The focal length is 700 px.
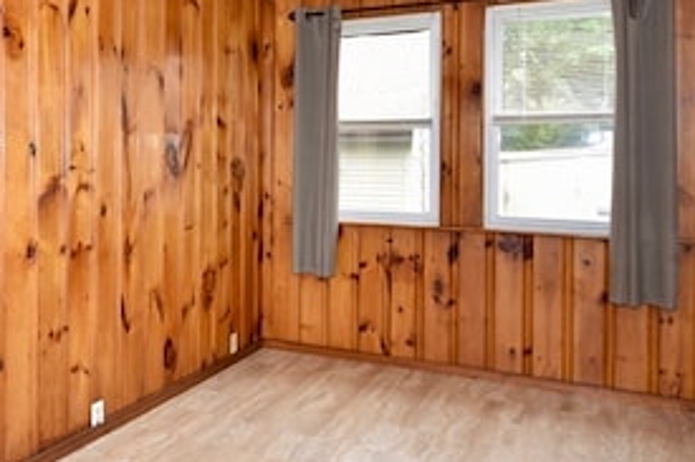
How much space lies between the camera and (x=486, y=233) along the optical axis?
4.19 metres

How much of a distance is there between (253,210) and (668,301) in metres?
2.23

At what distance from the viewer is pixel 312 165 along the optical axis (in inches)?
171

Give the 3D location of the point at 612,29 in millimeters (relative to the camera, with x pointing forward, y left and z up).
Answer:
(3920, -1293, 1052)

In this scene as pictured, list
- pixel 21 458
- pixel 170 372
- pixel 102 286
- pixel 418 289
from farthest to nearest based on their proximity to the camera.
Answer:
pixel 418 289 > pixel 170 372 > pixel 102 286 > pixel 21 458

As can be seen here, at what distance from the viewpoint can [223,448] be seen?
3050mm

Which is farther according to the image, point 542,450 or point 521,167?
point 521,167

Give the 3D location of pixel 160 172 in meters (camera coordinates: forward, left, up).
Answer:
(3.43, 0.95, 0.29)

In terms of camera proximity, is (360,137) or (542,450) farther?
(360,137)

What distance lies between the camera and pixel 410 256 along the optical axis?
4.34 m

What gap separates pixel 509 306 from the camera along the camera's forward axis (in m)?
4.21

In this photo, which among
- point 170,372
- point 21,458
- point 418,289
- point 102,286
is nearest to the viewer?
point 21,458

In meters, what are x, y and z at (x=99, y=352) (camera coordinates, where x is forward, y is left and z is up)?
(3.02, 1.11, -0.54)

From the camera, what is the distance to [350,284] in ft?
14.6

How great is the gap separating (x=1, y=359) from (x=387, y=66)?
2.82m

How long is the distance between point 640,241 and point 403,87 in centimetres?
144

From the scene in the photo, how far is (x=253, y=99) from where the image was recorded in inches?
174

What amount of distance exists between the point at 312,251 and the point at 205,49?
1.40 metres

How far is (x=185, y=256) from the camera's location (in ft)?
12.2

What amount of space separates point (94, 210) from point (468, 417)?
2.02 m

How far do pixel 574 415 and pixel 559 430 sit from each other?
10.2 inches

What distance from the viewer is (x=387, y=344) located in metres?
4.41

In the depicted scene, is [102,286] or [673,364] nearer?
[102,286]
